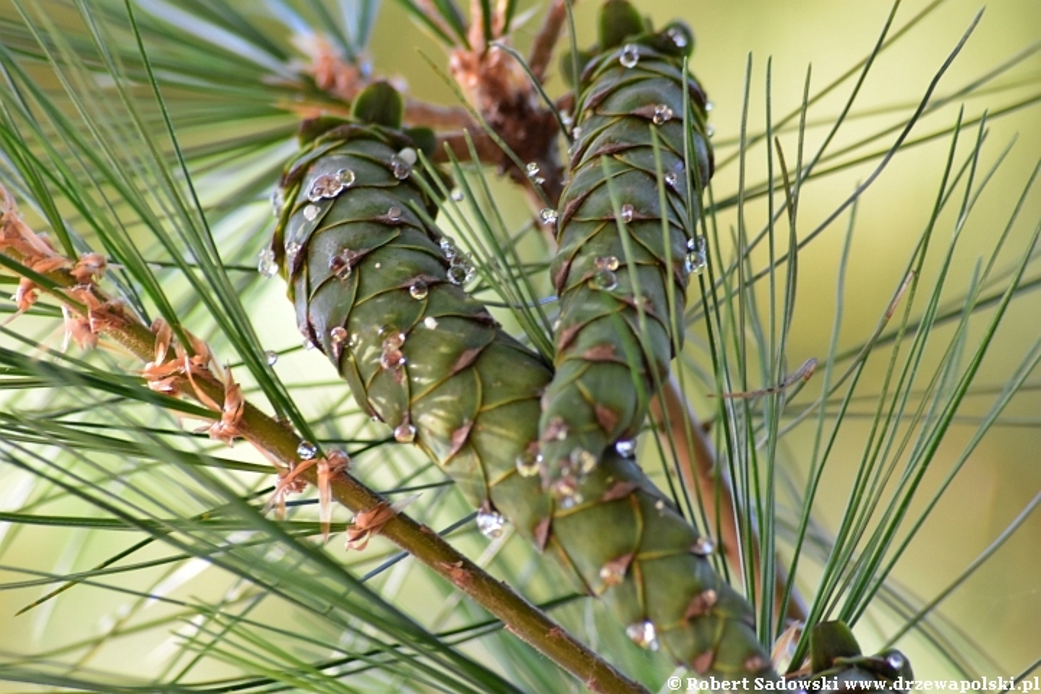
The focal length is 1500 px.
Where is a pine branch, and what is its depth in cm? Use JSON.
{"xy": [712, 485], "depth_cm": 31.8}
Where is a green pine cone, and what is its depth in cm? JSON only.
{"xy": [485, 398], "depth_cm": 21.7}
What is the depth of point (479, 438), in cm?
21.4
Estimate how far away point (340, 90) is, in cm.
34.7
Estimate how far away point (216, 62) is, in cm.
34.3
